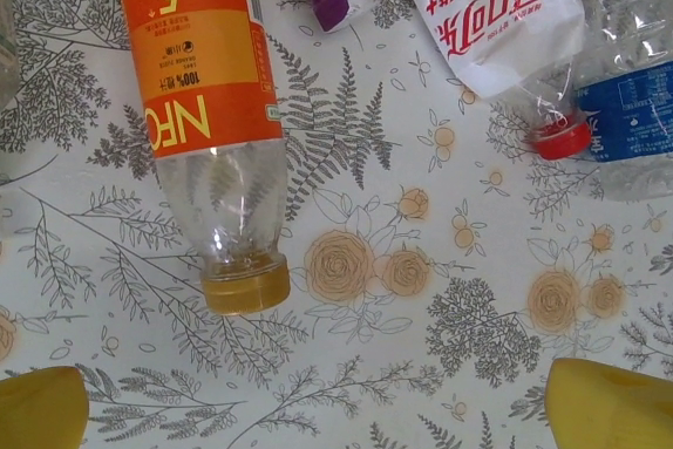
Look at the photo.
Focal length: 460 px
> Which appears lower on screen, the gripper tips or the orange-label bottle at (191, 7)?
The gripper tips
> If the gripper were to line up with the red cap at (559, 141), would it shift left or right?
Right
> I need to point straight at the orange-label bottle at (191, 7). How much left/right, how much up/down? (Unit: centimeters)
Left by 4.5 cm, up by 6.9 cm
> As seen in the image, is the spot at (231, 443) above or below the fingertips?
Below
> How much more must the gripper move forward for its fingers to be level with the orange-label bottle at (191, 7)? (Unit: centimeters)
About 12.0 cm
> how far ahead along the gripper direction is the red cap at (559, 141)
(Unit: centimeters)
About 18.6 cm
